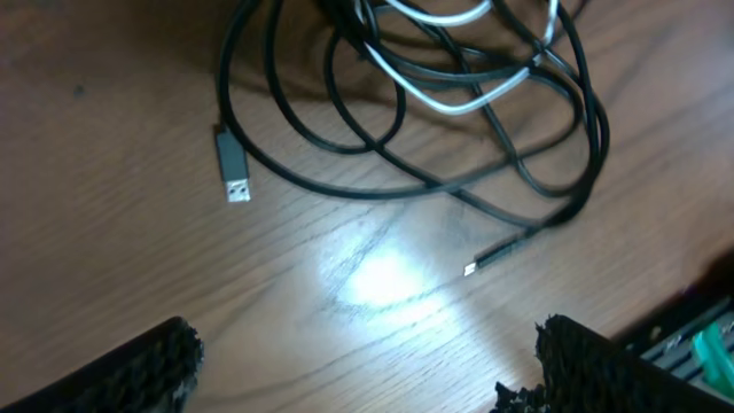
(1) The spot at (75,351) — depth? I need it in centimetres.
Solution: 22.0cm
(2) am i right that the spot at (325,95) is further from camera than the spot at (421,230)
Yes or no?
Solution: No
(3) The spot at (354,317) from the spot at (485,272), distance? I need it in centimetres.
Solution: 9.6cm
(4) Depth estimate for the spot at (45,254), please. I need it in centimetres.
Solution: 20.4cm
